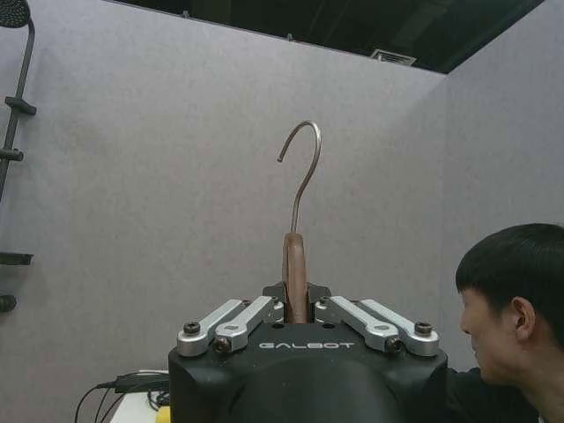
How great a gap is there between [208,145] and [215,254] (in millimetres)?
452

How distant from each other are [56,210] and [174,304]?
22.52 inches

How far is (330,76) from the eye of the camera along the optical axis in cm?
159.5

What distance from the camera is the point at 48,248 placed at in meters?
1.274

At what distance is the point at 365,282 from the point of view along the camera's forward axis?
1.510 meters

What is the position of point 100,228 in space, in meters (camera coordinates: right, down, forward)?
(-0.684, 0.059, 1.318)

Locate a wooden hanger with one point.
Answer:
(295, 277)

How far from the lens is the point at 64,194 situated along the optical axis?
1307mm

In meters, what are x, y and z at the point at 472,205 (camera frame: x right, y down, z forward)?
(0.824, -0.032, 1.449)

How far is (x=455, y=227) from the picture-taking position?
1.542 m

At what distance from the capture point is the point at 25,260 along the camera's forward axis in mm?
1189

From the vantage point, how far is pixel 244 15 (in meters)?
4.186

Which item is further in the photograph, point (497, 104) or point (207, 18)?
point (207, 18)

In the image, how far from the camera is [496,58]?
1413mm

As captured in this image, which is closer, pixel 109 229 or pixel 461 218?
pixel 109 229

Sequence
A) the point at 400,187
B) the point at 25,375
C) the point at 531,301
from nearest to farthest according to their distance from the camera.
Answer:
the point at 531,301 → the point at 25,375 → the point at 400,187

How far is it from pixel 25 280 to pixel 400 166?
1.608 meters

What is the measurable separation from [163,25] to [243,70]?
15.05 inches
